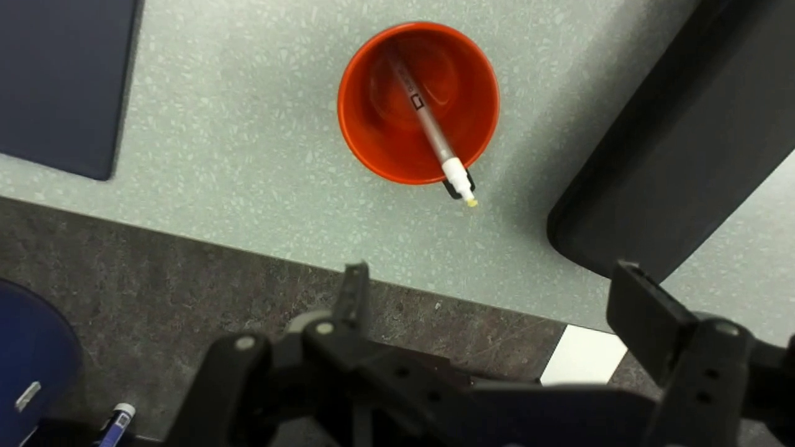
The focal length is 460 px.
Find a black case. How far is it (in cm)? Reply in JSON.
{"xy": [670, 148], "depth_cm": 29.3}
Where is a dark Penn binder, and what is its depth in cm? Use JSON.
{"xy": [61, 81], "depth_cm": 31.3}
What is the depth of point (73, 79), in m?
0.312
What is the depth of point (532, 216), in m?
0.377
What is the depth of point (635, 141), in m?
0.300
